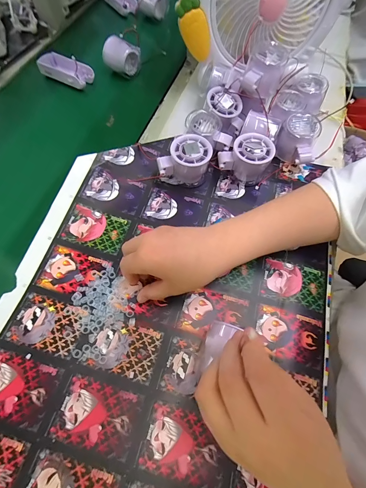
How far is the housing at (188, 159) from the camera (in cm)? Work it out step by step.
Opposite edges: (197, 134), (180, 183)
Real size ≈ 7.7 cm
Apparent size = √((197 − 180)² + (183 − 134)²) = 52 px
Focal length ≈ 250 px
Depth = focal length × real size ÷ apparent size = 250 × 7.7 ÷ 52 = 37.0 cm
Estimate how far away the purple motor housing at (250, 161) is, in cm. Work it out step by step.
Opposite edges: (268, 137), (237, 179)
Real size ≈ 8.0 cm
Apparent size = √((268 − 237)² + (179 − 137)²) = 52 px
Depth = focal length × real size ÷ apparent size = 250 × 8.0 ÷ 52 = 38.5 cm
